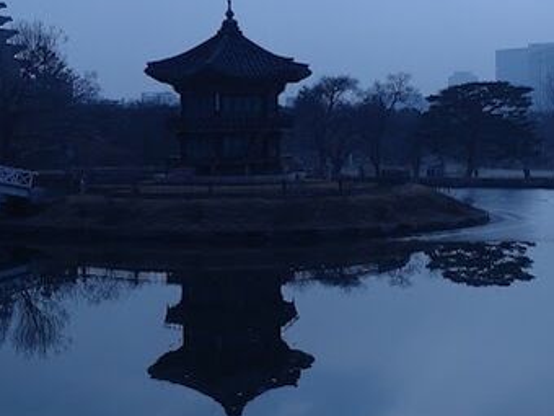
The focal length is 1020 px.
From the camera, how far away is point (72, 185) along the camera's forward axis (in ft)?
129

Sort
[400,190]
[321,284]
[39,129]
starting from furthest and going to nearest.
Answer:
[39,129], [400,190], [321,284]

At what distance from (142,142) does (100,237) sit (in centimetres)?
2929

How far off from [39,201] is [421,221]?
45.8 ft

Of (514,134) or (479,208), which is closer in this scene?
(479,208)

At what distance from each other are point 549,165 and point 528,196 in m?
28.1

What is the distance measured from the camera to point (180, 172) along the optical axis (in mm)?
40744

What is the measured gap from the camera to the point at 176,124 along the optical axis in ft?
133

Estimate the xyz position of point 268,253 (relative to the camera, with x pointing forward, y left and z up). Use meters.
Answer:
(30.59, 0.27, -1.36)

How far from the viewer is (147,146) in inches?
2439

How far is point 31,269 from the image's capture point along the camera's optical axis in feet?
91.9

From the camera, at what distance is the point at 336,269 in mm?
27289

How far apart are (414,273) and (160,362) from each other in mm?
11635

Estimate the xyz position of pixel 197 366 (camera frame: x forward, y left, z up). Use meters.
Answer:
(15.91, 1.23, -2.46)

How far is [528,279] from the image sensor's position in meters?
24.7

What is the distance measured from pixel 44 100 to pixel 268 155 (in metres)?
18.4

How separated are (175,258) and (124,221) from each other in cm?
545

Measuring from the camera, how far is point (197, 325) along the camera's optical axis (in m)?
19.3

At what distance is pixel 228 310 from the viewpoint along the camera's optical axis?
20.9 m

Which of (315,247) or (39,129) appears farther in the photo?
(39,129)

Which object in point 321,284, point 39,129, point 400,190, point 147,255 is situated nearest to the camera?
point 321,284

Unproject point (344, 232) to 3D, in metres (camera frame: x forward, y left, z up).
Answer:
(34.07, -2.25, -0.81)

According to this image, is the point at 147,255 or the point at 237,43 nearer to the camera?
the point at 147,255
